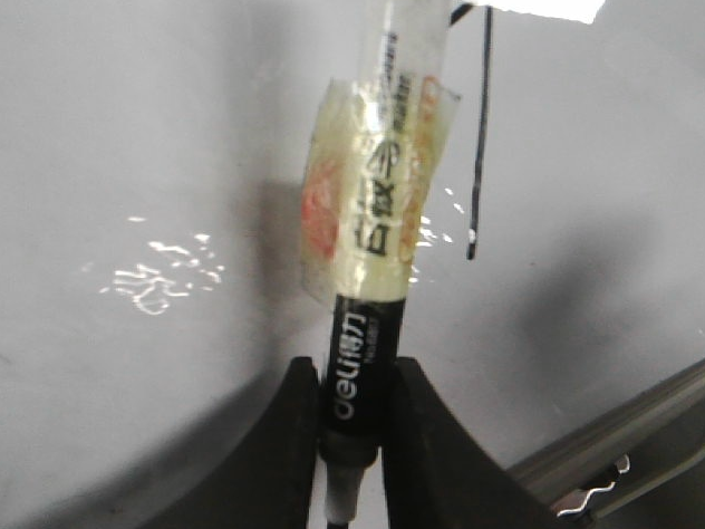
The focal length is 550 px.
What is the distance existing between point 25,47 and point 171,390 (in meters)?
0.076

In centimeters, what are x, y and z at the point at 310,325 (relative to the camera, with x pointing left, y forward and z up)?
(1.1, 14.6, -1.6)

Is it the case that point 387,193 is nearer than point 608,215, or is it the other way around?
point 387,193

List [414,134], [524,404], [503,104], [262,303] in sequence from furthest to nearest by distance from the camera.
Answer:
[524,404] > [503,104] > [262,303] > [414,134]

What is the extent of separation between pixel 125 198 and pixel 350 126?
49 millimetres

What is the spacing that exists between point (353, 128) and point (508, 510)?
6.9 centimetres

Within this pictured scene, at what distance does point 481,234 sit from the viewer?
182 millimetres

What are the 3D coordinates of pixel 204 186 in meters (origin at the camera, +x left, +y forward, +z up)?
(0.033, 0.124, 0.018)

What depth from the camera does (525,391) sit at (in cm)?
20.5

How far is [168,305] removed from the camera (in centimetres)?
12.3

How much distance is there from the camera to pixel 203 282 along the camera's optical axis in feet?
0.418

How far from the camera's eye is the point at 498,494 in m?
0.070

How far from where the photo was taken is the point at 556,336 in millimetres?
213

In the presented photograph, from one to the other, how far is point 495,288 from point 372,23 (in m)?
0.111

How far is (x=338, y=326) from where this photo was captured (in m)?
0.111

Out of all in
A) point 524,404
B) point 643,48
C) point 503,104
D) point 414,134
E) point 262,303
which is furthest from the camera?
point 643,48

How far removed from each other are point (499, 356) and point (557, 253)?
0.153 feet

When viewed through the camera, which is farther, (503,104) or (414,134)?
(503,104)

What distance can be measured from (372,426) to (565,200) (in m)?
0.136

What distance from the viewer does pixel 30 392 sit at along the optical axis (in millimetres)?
110

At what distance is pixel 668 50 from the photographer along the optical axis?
0.803 ft

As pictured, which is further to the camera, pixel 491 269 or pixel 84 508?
pixel 491 269

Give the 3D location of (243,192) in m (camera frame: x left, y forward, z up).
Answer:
(0.026, 0.130, 0.017)
